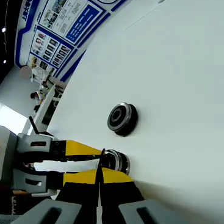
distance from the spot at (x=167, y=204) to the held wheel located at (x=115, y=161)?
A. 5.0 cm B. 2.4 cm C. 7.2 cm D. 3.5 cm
C
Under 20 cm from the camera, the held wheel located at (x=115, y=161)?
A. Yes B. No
A
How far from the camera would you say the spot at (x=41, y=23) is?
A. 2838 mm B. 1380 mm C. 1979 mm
C
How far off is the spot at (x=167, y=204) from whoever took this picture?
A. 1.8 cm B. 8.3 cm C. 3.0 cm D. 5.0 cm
B
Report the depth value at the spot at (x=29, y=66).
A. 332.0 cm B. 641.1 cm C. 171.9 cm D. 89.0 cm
A
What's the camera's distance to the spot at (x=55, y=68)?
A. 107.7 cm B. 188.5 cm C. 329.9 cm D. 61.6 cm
C
